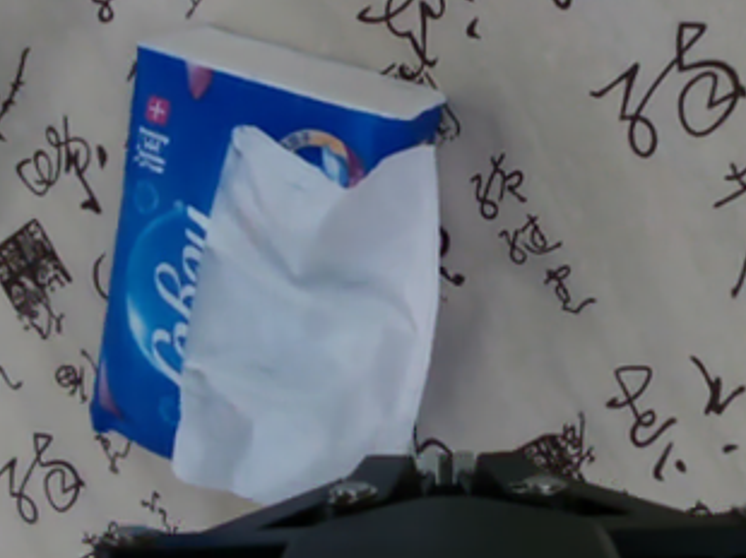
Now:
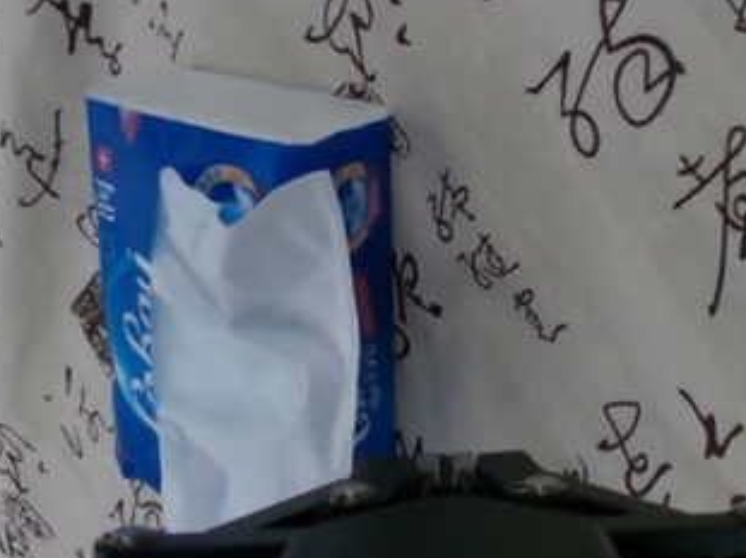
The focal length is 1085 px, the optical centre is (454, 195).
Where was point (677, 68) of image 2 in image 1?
[740, 92]
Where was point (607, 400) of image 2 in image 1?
[620, 365]
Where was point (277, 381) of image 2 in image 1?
[344, 338]
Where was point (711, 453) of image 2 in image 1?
[710, 410]
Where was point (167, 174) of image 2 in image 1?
[246, 132]
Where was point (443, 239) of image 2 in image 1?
[486, 216]
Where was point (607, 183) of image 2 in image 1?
[657, 181]
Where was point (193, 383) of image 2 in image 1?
[231, 336]
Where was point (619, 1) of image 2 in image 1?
[698, 29]
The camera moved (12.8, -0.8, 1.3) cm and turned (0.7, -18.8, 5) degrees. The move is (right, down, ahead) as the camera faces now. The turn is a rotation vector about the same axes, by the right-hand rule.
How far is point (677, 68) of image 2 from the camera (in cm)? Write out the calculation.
Match in image 1: (740, 92)
Lens distortion: small
Corrected for the turn = (740, 92) rotated by (-0.7, 18.8, -5) degrees = (1161, 45)
Parallax in x = 1161 - 677 = 484 px
Pixels from centre = 1161 - 454 = 707 px
Depth = (focal length · move right - pixels from centre · move ahead) / parallax = (1085 · 12.8 - 707 · 1.3) / 484 = (13888 - 919.1) / 484 = 12968.9 / 484 = 26.8 cm
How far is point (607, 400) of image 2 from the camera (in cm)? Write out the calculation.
Match in image 1: (620, 365)
Lens distortion: small
Corrected for the turn = (620, 365) rotated by (-0.7, 18.8, -5) degrees = (1037, 366)
Parallax in x = 1037 - 607 = 430 px
Pixels from centre = 1037 - 454 = 583 px
Depth = (focal length · move right - pixels from centre · move ahead) / parallax = (1085 · 12.8 - 583 · 1.3) / 430 = (13888 - 757.9) / 430 = 13130.1 / 430 = 30.5 cm
